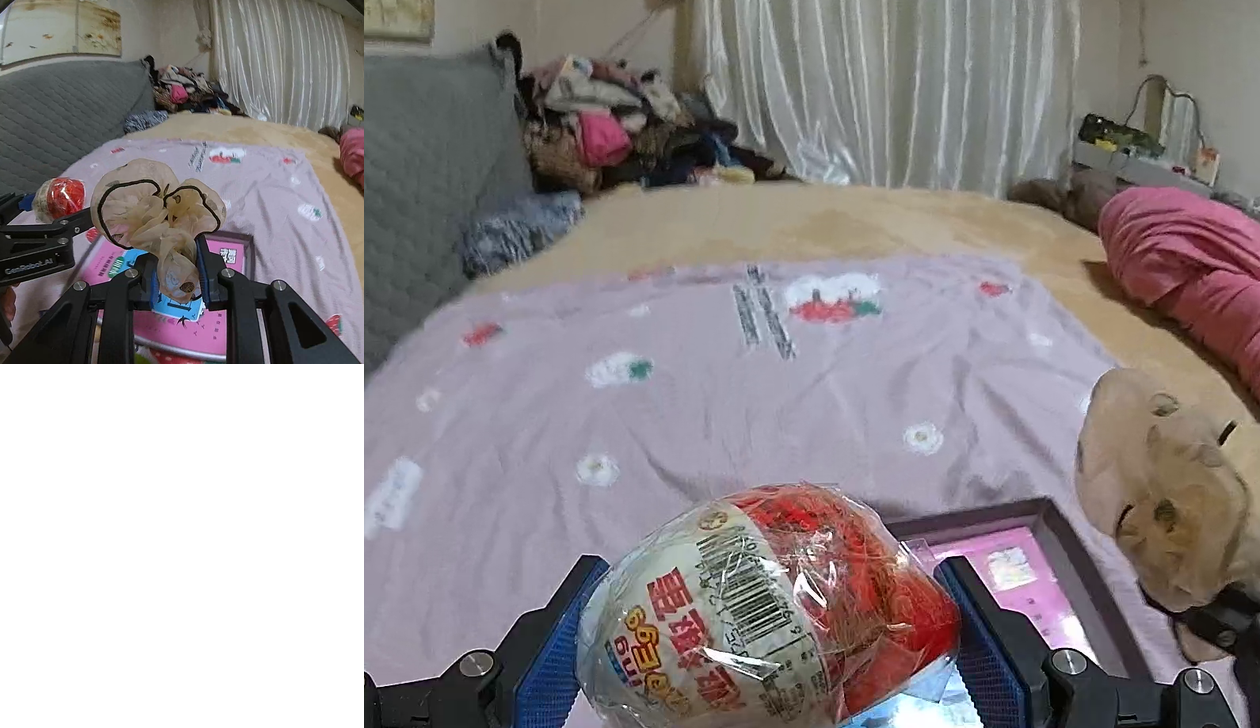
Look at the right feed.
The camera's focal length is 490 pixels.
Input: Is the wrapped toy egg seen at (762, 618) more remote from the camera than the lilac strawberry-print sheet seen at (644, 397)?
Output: No.
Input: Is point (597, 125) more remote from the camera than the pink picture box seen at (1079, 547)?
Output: Yes.
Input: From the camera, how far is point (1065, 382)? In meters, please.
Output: Depth: 0.506 meters.
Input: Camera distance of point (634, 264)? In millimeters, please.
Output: That's 801 millimeters.
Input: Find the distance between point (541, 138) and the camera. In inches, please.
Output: Estimated at 51.2 inches.
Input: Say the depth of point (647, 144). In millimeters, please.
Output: 1474 millimeters or so.
